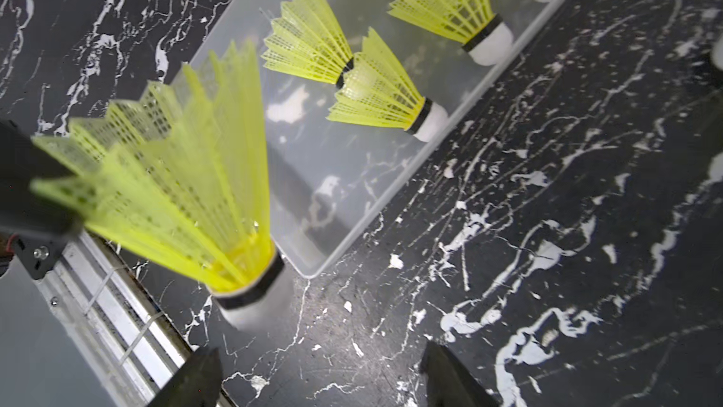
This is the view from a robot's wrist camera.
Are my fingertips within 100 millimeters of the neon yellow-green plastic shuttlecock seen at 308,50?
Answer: no
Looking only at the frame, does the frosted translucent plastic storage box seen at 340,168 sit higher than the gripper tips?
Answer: yes
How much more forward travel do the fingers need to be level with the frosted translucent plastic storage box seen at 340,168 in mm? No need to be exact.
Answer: 174 millimeters
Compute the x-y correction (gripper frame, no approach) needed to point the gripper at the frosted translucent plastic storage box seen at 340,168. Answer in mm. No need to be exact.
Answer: right: 13 millimeters / down: 21 millimeters
